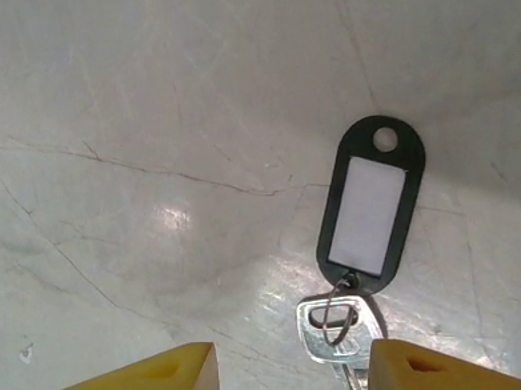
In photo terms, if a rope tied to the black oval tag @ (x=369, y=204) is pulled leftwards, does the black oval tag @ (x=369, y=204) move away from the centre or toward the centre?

Toward the centre.

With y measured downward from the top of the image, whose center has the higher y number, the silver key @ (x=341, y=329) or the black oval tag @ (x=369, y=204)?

The silver key.

